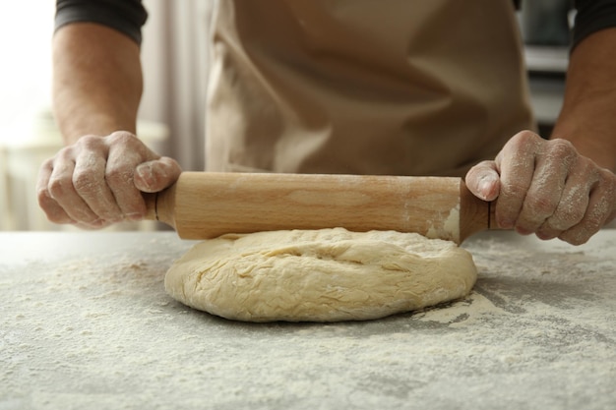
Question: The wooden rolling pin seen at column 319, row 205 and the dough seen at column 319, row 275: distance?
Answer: 7.5 cm.

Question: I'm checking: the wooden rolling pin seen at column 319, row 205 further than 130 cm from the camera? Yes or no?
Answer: No.

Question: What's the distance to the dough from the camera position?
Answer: 69.6 cm.

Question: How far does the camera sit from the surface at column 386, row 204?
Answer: 74.8 cm.

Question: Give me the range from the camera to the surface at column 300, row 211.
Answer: 75.5 cm.

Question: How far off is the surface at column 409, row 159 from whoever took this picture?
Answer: 91.4 cm.

